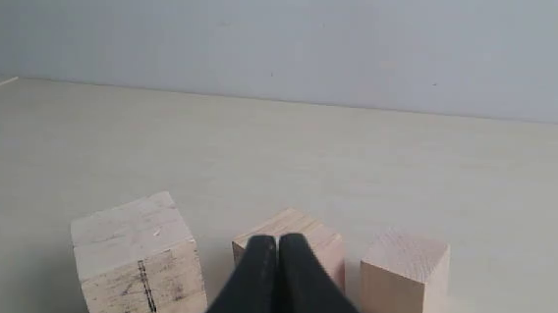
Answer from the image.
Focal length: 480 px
**Question:** If you read the photo like a line of Hebrew text, does the smallest cube seen at column 405, row 268 come after or before the middle?
**Answer:** Before.

**Question:** As seen from the camera, a string stretched from the largest cube seen at column 139, row 268 to the gripper would run in which direction, right or left?
**Answer:** Right.

**Question:** Which piece, left or right, would the largest cube seen at column 139, row 268 land in if the picture were sliced top to bottom at a point between the largest cube seen at column 139, row 268 and the smallest cube seen at column 405, row 268?
**Answer:** Left.

